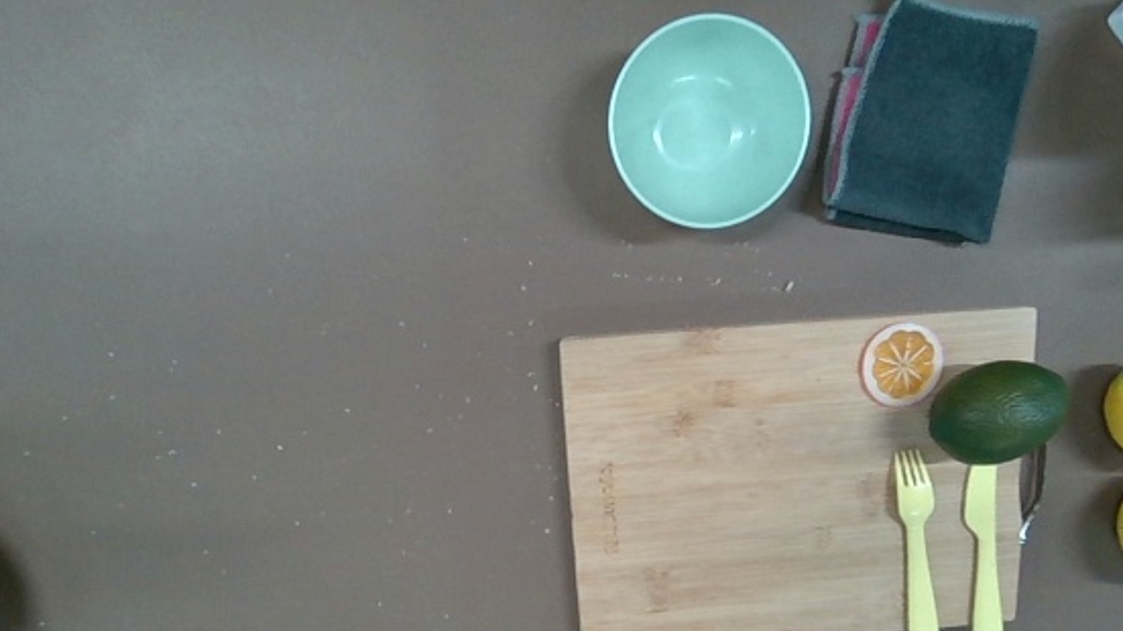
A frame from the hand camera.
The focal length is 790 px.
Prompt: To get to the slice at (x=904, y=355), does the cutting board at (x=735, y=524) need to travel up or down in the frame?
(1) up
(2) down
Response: 1

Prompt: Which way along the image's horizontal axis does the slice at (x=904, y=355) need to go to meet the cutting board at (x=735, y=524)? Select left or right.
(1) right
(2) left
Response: 2

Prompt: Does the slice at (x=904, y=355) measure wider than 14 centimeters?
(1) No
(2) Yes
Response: 1

